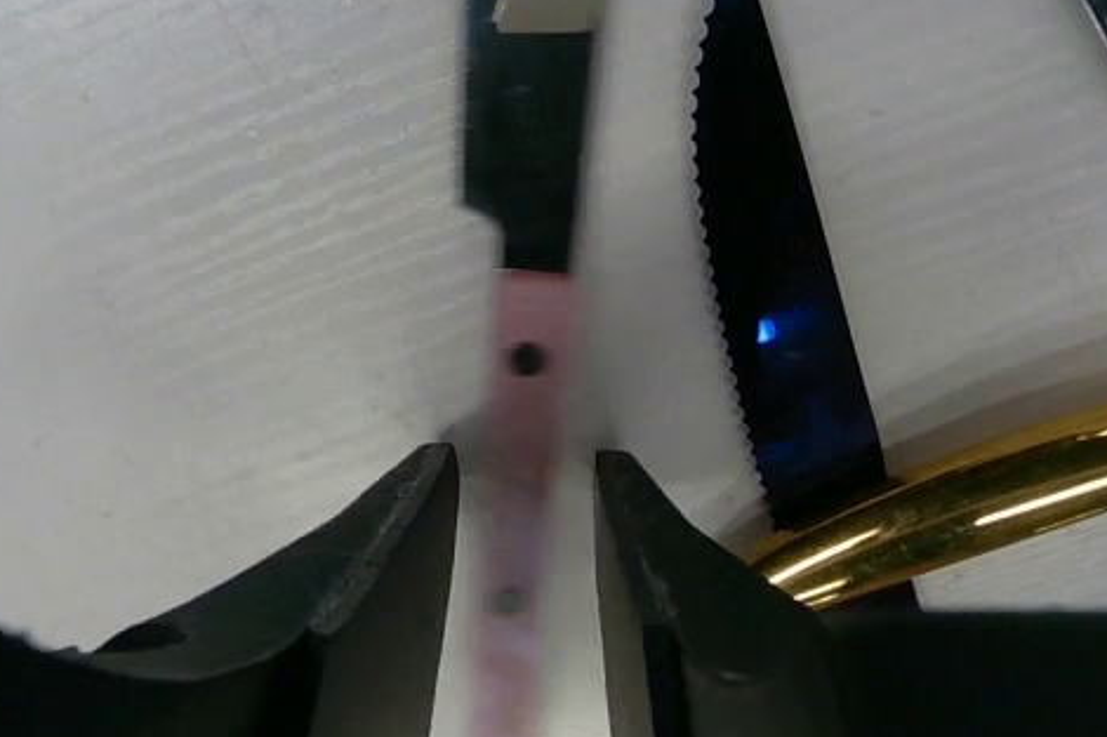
[request] If a robot mixed up left and right and fetched what it thought was the right one of the pink-handled knife near (528, 349) and the serrated dark blue knife near (780, 302) in this image, which would it bring, the serrated dark blue knife near (780, 302) or the pink-handled knife near (528, 349)?
[reply] the pink-handled knife
[request] Would the serrated dark blue knife near (780, 302) appear on the left or right if this photo were shown unmirrored?
[reply] right
